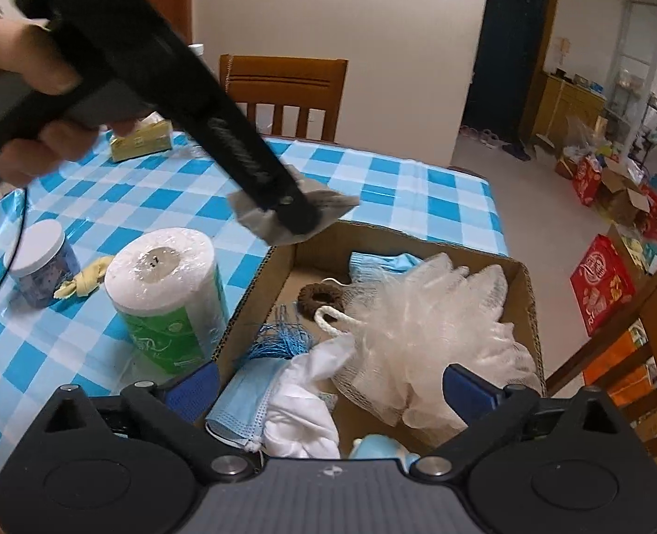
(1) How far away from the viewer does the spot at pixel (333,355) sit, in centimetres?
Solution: Around 22.2 cm
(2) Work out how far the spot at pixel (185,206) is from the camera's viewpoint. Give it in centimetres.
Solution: Around 49.3 cm
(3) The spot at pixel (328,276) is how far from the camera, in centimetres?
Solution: Around 38.3 cm
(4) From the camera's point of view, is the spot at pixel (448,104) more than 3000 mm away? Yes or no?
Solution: No
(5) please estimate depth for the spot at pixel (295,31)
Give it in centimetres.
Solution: Around 171.5 cm
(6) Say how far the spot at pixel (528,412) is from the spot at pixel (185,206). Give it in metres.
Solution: Around 0.517 m
